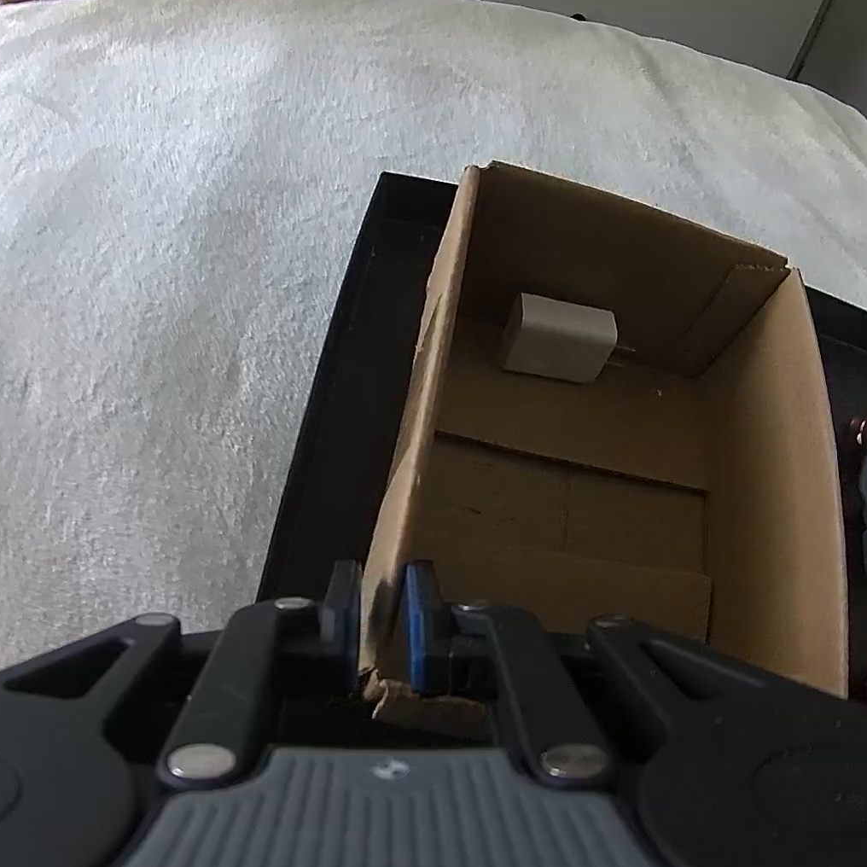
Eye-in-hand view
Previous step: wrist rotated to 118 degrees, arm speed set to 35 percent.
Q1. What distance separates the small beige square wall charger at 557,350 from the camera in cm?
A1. 28.3

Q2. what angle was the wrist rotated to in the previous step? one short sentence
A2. The wrist was rotated to 118 degrees.

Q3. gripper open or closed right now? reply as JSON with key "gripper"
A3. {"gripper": "open"}

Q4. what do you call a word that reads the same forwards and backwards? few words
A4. A palindrome

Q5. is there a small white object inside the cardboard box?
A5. Yes, there is.

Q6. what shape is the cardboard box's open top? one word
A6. Rectangular

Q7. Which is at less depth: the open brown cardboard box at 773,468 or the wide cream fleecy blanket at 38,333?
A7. open brown cardboard box

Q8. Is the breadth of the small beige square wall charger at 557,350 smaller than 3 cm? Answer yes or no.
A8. no

